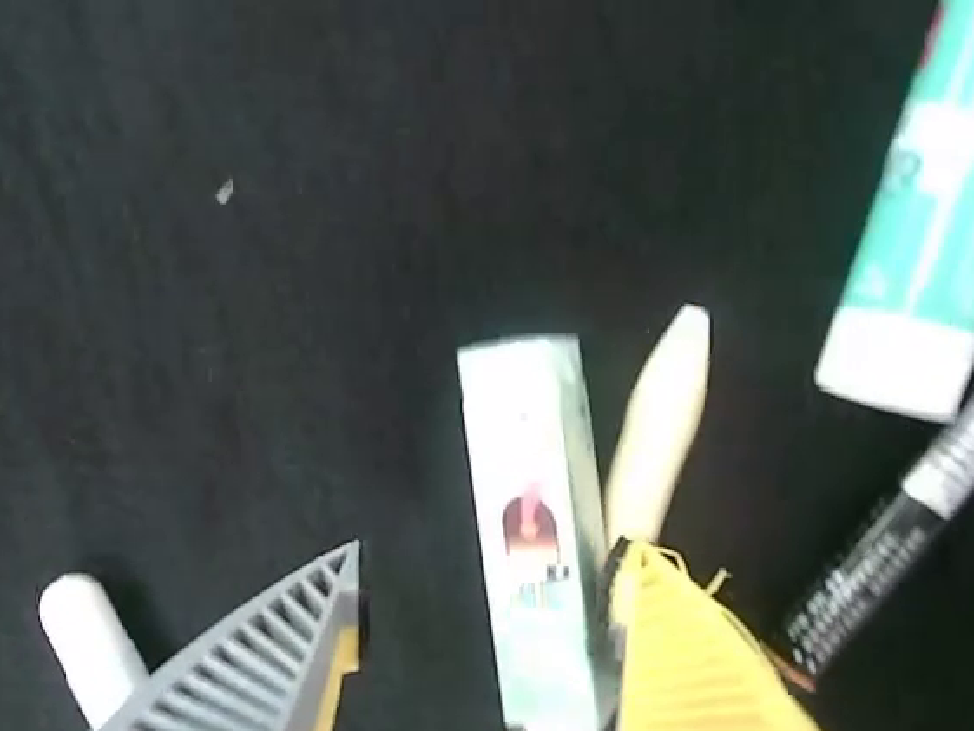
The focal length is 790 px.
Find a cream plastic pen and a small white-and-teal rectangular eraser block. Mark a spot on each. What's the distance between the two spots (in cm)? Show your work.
Cream plastic pen: at (657, 408), depth ≈ 13.6 cm
Small white-and-teal rectangular eraser block: at (528, 504), depth ≈ 13.1 cm
Offset in the image plane ≈ 2.8 cm
Depth offset = 13.6 − 13.1 = 0.5 cm
Distance = √(offset in the image plane² + depth offset²) = √(2.8² + 0.5²) = 2.8 cm
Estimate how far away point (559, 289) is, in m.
0.134
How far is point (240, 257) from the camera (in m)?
0.136
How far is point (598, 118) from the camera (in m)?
0.128
